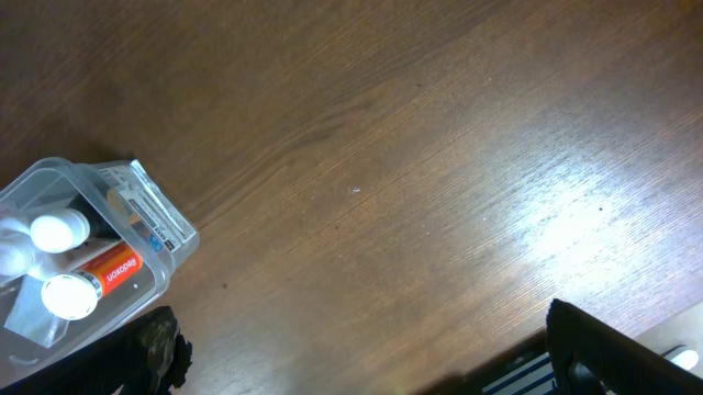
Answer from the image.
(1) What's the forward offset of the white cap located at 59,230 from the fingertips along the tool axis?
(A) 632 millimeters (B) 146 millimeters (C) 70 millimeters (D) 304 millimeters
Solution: (B) 146 millimeters
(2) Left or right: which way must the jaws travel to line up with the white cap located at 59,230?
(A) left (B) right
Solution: (A) left
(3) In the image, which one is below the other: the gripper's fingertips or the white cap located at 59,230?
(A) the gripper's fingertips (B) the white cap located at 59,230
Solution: (A) the gripper's fingertips
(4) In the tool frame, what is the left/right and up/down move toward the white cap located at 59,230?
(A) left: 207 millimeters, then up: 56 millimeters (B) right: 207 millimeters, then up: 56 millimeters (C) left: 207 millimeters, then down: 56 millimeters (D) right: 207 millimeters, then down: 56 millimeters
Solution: (C) left: 207 millimeters, then down: 56 millimeters
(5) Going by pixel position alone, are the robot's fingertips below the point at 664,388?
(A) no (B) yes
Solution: (A) no
